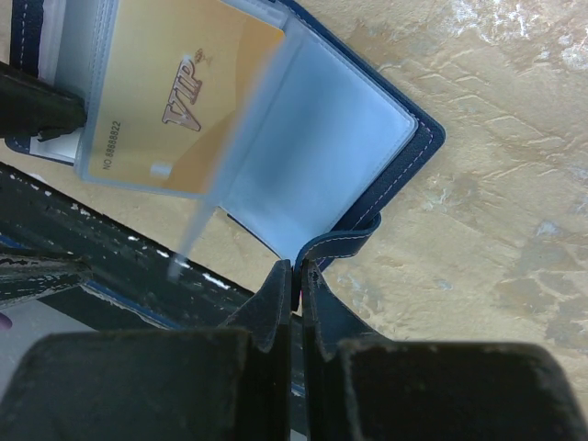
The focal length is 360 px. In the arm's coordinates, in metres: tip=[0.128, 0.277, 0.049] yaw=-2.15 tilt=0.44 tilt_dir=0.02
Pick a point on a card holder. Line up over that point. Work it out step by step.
Card holder: pixel (315, 167)
Where the gripper would land: (311, 239)
Error right in the image ≈ 0.001 m
Error up in the image ≈ 0.035 m
Image right, in the arm's axes = (cos(yaw), sin(yaw)) = (cos(-2.15), sin(-2.15)) = (-0.547, -0.837)
Image up, in the arm's axes = (-sin(yaw), cos(yaw)) = (0.837, -0.547)
Move = error right × image right + error up × image up = 0.001 × (-0.547, -0.837) + 0.035 × (0.837, -0.547) = (0.029, -0.020) m
Goal = tip + move = (0.128, 0.277) + (0.029, -0.020) = (0.157, 0.257) m
Distance to move = √(0.029² + (-0.020)²) = 0.035 m
Lined up before moving (within 0.02 m)? 0.035 ≥ 0.02, so no
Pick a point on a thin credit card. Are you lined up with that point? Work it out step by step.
Thin credit card: pixel (188, 59)
Where the gripper would land: (311, 239)
Error right in the image ≈ -0.041 m
Error up in the image ≈ 0.079 m
Image right, in the arm's axes = (cos(yaw), sin(yaw)) = (cos(-2.15), sin(-2.15)) = (-0.547, -0.837)
Image up, in the arm's axes = (-sin(yaw), cos(yaw)) = (0.837, -0.547)
Move = error right × image right + error up × image up = -0.041 × (-0.547, -0.837) + 0.079 × (0.837, -0.547) = (0.089, -0.009) m
Goal = tip + move = (0.128, 0.277) + (0.089, -0.009) = (0.217, 0.268) m
Distance to move = √(0.089² + (-0.009)²) = 0.089 m
Lined up (within 0.02 m)? 0.089 ≥ 0.02, so no
